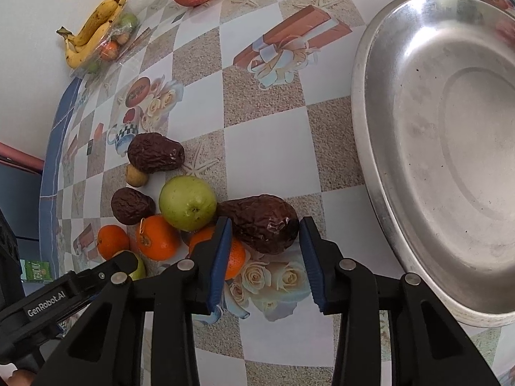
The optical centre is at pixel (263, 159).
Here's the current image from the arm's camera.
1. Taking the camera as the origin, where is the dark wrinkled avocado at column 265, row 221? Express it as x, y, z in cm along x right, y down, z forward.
0.1, 3.0, 11.5
